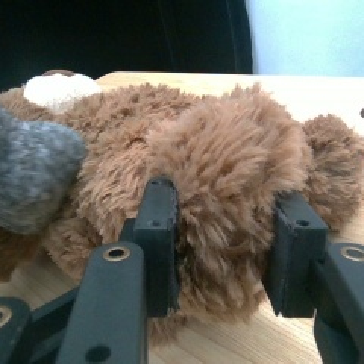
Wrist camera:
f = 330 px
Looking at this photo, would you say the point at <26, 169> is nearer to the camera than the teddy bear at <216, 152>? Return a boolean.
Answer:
false
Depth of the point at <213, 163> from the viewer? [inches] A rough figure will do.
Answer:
The depth is 4 inches.
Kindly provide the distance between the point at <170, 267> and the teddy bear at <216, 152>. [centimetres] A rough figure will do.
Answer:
3 centimetres
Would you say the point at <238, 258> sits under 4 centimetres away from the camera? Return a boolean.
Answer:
false
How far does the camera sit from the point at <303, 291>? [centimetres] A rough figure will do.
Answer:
The point at <303, 291> sits about 8 centimetres away.
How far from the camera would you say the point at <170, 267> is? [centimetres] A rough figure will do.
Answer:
8 centimetres.
